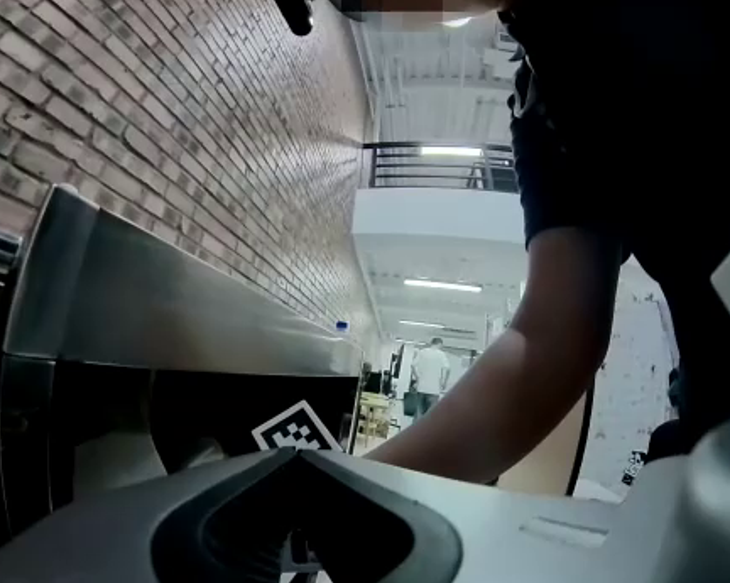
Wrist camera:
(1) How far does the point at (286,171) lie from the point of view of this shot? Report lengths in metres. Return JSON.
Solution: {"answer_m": 1.258}
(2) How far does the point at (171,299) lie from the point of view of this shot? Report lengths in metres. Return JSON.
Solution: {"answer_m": 0.126}
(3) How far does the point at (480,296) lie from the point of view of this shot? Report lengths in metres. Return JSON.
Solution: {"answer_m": 4.351}
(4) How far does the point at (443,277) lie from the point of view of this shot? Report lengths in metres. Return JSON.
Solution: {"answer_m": 3.986}
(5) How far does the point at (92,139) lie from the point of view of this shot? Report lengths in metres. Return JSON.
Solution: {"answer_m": 0.315}
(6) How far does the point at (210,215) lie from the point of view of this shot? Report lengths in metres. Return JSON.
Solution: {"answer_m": 0.729}
